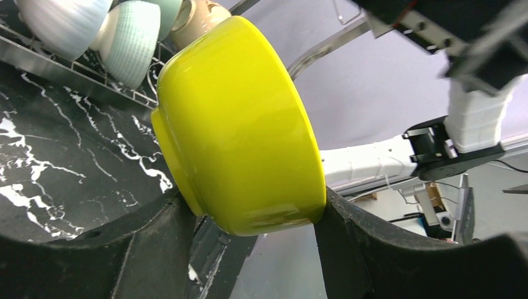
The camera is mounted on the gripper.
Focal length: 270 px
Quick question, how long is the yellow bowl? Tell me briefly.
around 8.5 centimetres

